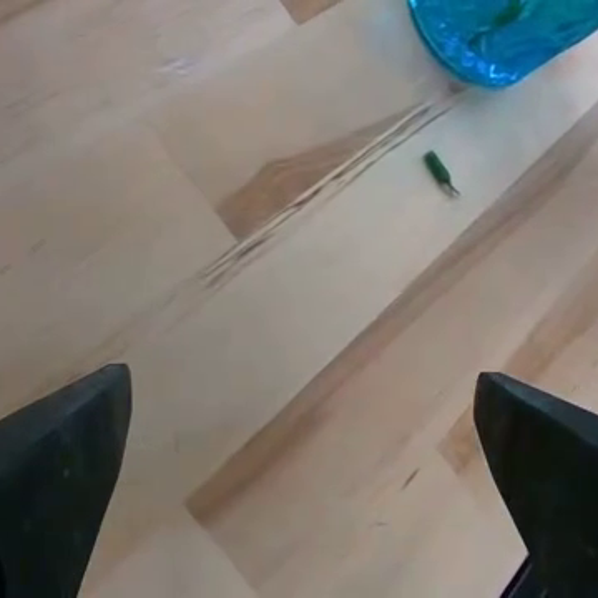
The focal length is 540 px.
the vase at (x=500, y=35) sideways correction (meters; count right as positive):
0.070
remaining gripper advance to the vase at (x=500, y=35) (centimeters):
10.5
